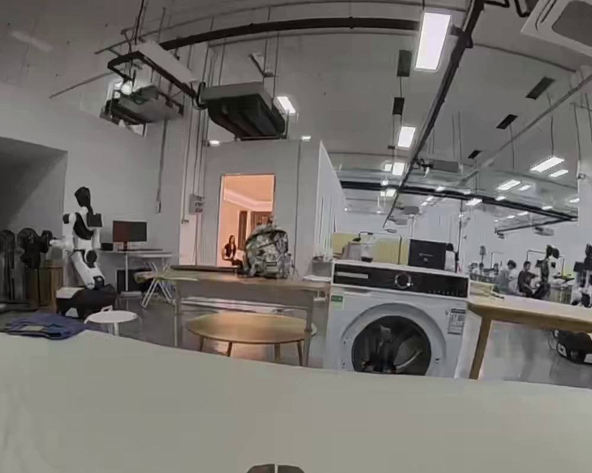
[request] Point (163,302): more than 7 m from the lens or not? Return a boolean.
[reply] false
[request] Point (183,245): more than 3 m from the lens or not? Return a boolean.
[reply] true
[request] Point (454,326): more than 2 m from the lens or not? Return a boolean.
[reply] false
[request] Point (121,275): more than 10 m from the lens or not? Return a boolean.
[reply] false
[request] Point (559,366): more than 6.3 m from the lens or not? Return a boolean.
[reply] false
